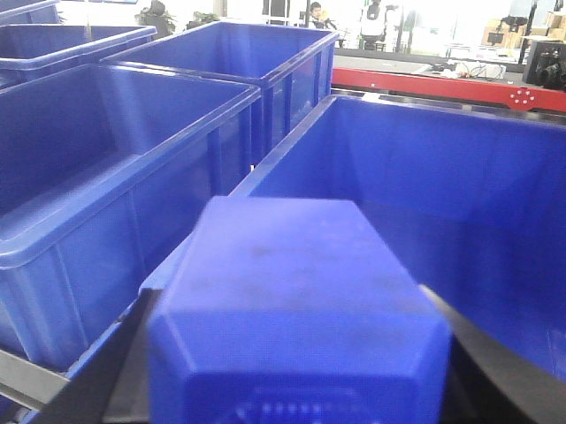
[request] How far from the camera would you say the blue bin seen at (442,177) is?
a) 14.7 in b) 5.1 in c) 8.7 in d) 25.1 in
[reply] d
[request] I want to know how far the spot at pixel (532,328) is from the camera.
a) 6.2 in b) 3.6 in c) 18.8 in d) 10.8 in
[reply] c
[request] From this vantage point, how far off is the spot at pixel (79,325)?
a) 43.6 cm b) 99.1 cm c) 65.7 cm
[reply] a
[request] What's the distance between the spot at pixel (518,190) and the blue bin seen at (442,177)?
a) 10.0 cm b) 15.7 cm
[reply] a
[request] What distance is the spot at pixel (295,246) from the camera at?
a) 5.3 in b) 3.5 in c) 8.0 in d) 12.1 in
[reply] b
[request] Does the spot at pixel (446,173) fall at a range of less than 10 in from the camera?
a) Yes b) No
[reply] b
